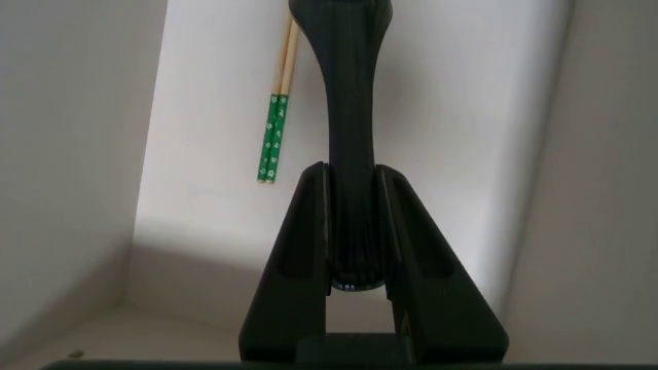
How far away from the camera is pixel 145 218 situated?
0.300m

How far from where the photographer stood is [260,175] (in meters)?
0.280

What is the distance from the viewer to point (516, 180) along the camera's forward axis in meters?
0.263

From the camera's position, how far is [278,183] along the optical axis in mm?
285
